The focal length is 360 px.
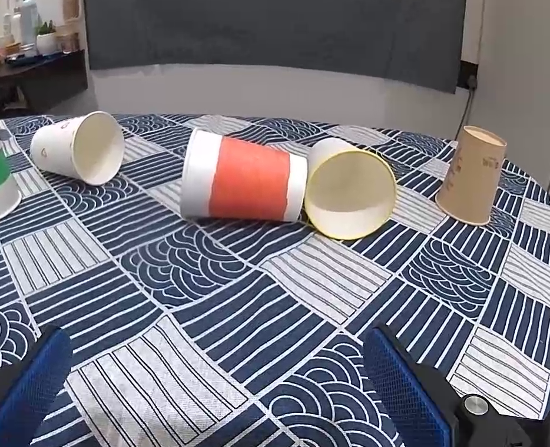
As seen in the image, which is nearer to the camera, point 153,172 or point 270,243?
point 270,243

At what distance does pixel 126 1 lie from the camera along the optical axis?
0.855 metres

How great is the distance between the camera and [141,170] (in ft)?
1.206

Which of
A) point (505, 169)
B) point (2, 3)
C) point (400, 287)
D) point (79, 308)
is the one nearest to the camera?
point (79, 308)

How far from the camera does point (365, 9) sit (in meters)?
0.880

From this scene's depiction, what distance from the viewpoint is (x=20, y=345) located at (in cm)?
16.7

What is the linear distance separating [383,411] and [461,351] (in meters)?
0.076

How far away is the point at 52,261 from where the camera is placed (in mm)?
233

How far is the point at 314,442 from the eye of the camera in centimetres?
15.0

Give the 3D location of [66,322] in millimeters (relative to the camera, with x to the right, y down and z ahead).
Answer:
(-126, 62, 190)

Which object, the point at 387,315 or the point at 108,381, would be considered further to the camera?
the point at 387,315

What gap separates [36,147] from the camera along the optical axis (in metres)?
0.319

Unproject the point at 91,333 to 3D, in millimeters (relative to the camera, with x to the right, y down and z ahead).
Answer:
(-106, 66, 187)

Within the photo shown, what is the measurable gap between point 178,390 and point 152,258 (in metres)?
0.113

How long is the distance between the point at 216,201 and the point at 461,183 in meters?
0.247

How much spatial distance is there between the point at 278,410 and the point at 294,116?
38.94 inches

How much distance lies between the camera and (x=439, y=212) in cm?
35.5

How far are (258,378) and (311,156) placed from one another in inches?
7.17

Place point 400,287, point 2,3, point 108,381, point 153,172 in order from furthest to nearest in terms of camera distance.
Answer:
point 2,3, point 153,172, point 400,287, point 108,381

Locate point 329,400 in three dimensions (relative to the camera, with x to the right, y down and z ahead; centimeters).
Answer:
(3.1, 9.1, 17.2)

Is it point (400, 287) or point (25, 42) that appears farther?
point (25, 42)

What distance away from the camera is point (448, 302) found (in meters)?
0.242

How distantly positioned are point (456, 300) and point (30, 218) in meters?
0.365
